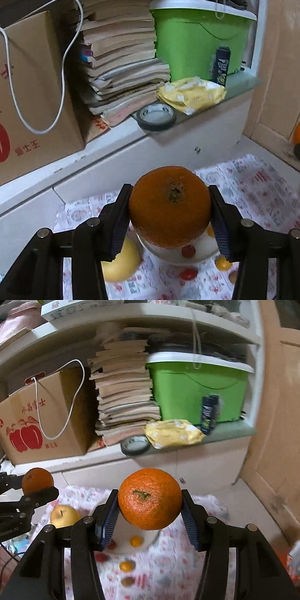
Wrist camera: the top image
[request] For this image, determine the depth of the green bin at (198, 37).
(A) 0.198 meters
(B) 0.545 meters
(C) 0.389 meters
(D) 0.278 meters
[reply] C
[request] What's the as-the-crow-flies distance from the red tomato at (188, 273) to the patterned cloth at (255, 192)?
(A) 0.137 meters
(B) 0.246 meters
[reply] B
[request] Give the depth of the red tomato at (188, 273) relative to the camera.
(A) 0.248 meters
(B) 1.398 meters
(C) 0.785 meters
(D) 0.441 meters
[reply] A
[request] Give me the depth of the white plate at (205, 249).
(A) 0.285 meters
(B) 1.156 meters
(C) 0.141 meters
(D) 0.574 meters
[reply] A
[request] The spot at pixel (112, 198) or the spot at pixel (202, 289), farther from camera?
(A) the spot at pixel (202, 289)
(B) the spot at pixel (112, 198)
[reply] B
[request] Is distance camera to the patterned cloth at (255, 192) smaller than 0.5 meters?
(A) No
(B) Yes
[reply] B
